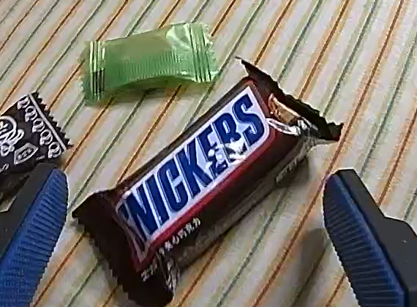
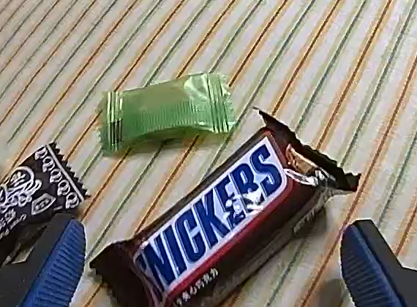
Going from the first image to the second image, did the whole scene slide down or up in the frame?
Down
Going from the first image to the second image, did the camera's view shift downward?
No
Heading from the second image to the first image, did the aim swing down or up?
Down
